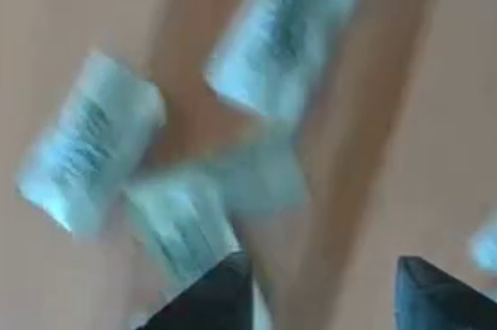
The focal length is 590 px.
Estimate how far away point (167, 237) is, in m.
0.20
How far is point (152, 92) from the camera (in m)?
0.20
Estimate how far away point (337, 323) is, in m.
0.21
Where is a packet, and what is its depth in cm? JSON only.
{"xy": [87, 152], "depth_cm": 20.4}
